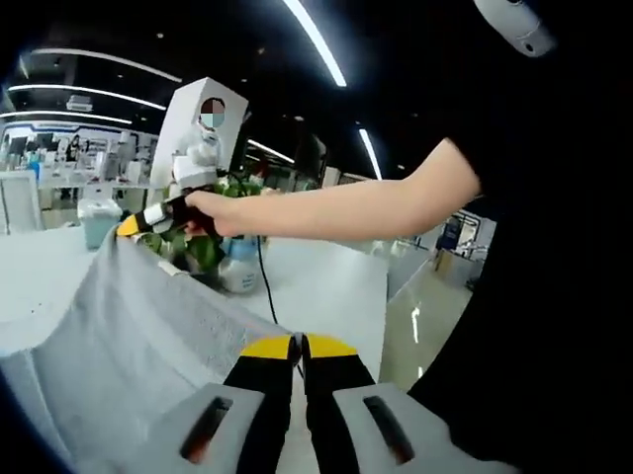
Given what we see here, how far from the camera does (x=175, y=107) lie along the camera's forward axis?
8.387 feet

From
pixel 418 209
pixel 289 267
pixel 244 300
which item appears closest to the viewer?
pixel 418 209

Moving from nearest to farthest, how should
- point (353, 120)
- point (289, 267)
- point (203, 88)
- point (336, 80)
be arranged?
point (289, 267), point (336, 80), point (203, 88), point (353, 120)

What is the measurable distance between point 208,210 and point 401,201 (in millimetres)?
260

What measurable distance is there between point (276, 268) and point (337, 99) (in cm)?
308.4

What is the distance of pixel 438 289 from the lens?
359.3 cm

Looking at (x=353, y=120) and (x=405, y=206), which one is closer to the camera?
(x=405, y=206)

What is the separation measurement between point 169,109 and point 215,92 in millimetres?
1071

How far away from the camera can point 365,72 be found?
6.250 ft

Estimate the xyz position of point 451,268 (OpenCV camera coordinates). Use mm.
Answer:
(3751, 739, 4443)

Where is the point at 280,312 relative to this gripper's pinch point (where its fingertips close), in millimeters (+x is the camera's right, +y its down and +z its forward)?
(-65, 139, 393)

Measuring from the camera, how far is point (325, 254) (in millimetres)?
1207

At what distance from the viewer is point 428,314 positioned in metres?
2.451

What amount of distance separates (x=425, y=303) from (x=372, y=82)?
332.3cm

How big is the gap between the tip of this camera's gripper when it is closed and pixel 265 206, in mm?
187

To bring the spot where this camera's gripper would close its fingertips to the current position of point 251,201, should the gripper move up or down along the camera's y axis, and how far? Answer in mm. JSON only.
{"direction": "up", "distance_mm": 101}

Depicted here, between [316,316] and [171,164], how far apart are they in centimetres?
320.4

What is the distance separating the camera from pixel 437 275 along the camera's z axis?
477.1 cm

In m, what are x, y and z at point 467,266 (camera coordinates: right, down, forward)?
(4.176, 0.691, 4.229)

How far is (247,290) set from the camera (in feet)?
1.841

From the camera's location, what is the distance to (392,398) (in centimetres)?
5.1

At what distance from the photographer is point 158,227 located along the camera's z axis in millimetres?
246

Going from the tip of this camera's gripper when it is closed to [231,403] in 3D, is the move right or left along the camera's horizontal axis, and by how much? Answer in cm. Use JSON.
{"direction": "left", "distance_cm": 2.2}

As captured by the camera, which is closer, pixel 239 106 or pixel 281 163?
pixel 239 106

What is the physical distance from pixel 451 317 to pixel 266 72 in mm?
4534

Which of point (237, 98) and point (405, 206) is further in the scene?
point (237, 98)

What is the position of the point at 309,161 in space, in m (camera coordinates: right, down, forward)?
(0.022, -0.665, 1.701)
